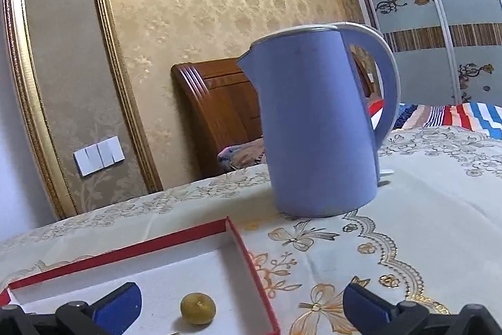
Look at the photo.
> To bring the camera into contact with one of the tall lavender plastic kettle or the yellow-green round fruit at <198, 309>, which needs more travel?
the tall lavender plastic kettle
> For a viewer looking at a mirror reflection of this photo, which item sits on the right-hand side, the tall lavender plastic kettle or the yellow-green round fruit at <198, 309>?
the yellow-green round fruit
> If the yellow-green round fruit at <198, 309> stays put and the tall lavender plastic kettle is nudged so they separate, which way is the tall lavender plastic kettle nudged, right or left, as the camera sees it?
right
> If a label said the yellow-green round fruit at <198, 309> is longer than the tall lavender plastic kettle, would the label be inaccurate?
yes
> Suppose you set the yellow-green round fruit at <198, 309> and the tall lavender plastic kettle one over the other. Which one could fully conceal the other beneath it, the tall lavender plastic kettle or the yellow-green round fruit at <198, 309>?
the tall lavender plastic kettle
